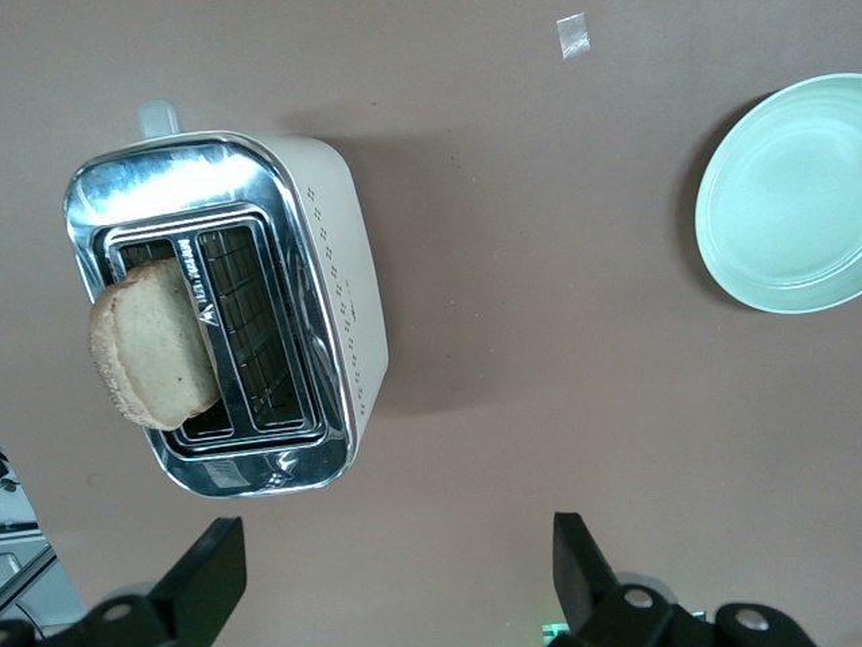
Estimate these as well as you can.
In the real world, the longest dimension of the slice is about 9.6 cm.
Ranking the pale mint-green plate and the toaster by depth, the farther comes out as the pale mint-green plate.
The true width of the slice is 6.9 cm.
